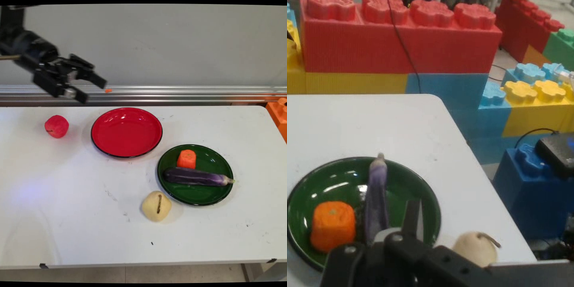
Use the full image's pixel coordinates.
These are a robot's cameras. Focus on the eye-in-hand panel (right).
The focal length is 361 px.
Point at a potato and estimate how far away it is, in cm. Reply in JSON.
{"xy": [473, 247], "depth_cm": 45.9}
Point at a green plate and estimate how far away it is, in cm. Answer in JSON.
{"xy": [348, 173], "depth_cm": 60.7}
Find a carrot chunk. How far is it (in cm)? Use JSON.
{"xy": [332, 224], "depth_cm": 48.4}
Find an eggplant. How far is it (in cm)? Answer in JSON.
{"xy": [377, 194], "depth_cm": 55.5}
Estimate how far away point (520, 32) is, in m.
2.52
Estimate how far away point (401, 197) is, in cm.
60.3
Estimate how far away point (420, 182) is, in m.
0.60
